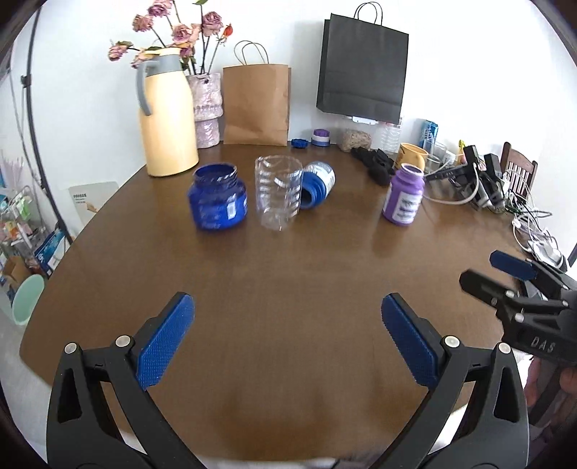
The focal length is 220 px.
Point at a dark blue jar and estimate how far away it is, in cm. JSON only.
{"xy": [218, 197], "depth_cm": 27.7}
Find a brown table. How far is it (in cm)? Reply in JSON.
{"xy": [289, 289], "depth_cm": 24.1}
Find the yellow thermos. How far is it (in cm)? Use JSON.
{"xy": [166, 115], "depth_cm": 36.1}
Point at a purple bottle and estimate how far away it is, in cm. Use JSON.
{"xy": [404, 195], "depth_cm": 32.2}
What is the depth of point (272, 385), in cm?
15.4
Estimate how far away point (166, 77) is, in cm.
31.9
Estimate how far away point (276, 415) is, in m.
0.132
